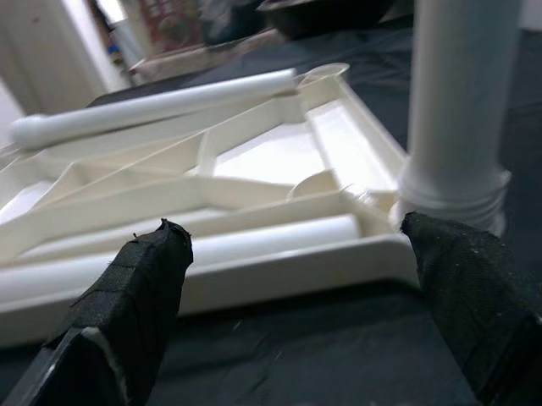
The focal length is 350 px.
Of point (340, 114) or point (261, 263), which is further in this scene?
point (340, 114)

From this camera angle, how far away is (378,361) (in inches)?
6.19

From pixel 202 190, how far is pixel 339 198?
0.359 ft

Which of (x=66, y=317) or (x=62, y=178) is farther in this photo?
(x=62, y=178)

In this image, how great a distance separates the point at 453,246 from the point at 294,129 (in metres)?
0.298

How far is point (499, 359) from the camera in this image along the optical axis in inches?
2.53

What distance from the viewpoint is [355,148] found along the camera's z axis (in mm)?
301

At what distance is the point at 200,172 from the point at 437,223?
0.237 metres

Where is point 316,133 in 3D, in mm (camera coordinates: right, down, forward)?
(41, -70, 340)

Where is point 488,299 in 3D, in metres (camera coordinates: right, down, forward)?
(0.042, 0.019, 0.067)

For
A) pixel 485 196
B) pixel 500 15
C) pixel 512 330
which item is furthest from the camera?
pixel 485 196

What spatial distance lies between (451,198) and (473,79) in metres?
0.053

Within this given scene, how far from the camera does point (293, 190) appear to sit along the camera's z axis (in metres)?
0.226

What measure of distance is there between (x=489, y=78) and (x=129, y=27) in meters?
1.138

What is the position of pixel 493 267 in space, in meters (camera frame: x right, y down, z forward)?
(0.044, 0.013, 0.068)

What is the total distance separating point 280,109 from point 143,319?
0.332 m

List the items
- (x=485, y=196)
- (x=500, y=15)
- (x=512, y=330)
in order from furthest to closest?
(x=485, y=196) → (x=500, y=15) → (x=512, y=330)

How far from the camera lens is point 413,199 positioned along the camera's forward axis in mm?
170

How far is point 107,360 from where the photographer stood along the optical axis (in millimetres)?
62

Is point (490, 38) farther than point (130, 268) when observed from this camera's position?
Yes

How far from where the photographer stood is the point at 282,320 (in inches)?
7.33

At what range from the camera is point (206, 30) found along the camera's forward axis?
3.305 feet

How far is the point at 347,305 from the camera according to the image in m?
0.185
